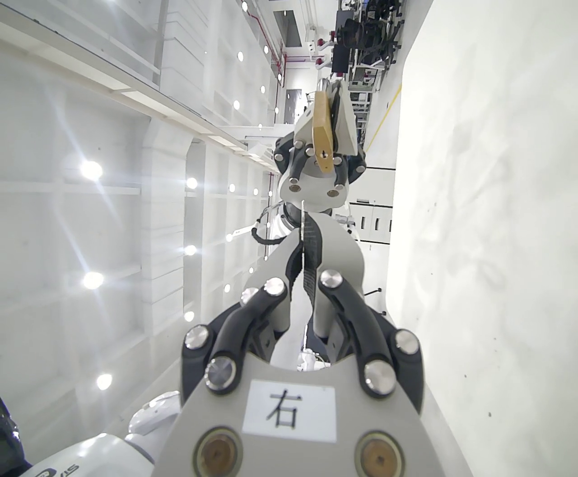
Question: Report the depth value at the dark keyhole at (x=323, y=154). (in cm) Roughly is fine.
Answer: approx. 15cm

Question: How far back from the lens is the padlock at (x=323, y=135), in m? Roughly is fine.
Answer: approx. 0.14m

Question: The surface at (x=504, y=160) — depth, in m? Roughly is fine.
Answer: approx. 0.17m

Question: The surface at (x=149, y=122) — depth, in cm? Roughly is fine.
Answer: approx. 320cm

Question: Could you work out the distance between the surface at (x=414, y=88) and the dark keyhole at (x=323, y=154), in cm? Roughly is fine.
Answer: approx. 39cm

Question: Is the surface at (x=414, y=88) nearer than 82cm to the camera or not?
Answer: yes

